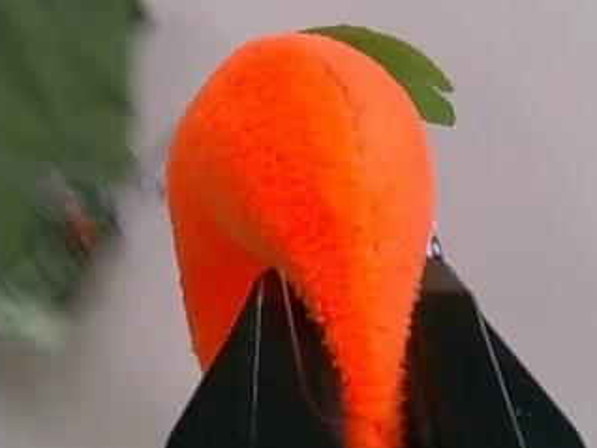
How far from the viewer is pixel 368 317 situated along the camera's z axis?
7.0cm

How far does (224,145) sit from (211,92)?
0.011 m

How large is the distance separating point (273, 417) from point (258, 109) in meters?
0.038

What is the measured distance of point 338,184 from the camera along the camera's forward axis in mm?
76

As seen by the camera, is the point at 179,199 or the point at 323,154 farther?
the point at 179,199

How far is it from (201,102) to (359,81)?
24 millimetres

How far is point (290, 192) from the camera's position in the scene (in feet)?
0.257

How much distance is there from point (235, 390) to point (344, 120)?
3.1 cm

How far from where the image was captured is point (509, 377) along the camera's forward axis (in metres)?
0.067

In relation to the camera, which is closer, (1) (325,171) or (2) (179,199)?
(1) (325,171)

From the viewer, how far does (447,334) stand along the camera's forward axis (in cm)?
7.0

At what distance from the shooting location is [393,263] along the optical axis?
74 mm

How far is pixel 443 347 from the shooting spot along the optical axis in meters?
0.068

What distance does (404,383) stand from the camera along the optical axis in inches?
2.72

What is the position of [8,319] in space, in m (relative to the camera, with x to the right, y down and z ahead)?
(-0.081, 0.027, 0.207)

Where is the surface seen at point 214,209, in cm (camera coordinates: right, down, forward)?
(-1.1, -0.2, 9.4)

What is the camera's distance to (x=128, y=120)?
0.250 meters

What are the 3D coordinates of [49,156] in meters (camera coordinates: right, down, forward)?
(-0.079, -0.022, 0.234)
